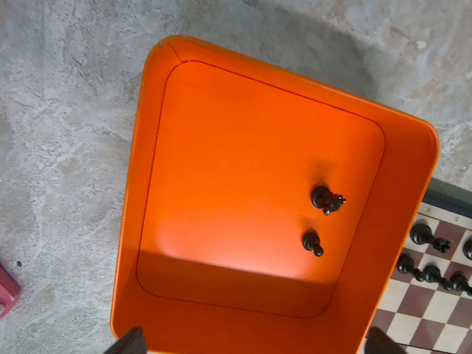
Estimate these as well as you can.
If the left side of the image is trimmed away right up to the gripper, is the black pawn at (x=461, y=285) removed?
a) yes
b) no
b) no
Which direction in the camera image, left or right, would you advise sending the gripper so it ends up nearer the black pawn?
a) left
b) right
b) right
